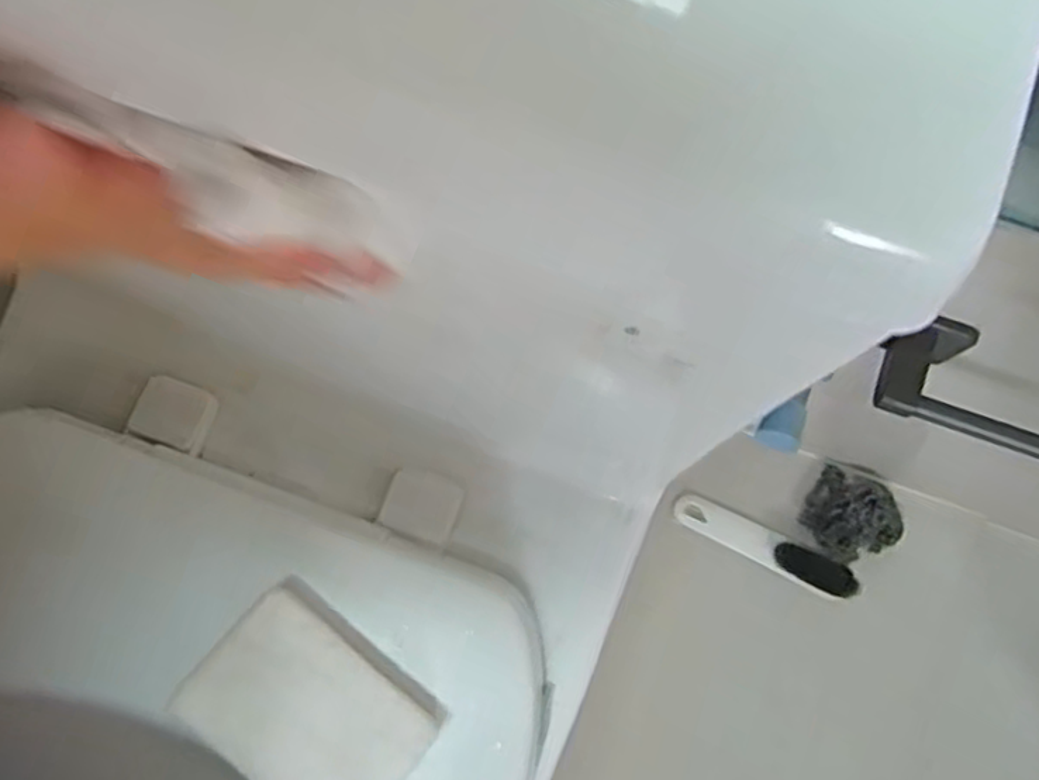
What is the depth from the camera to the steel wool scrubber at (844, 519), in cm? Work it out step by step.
Edges: (808, 491), (897, 543)
Actual span parallel to the image plane ≈ 9.9 cm
Span in pixels = √((897 - 808)² + (543 - 491)²) = 103 px
Focal length ≈ 880 px
Distance = focal length × actual span / span in pixels = 880 × 9.9 / 103 = 84.6 cm
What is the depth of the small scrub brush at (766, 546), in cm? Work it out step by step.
Edges: (675, 501), (857, 593)
Actual span parallel to the image plane ≈ 19.7 cm
Span in pixels = √((857 - 675)² + (593 - 501)²) = 204 px
Distance = focal length × actual span / span in pixels = 880 × 19.7 / 204 = 85.0 cm
